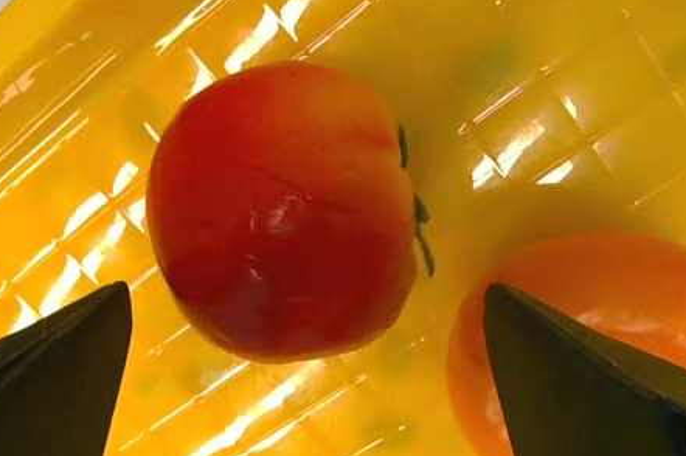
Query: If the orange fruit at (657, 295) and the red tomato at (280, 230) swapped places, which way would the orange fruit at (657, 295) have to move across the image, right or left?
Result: left
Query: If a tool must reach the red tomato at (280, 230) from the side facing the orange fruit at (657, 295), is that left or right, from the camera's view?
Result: right
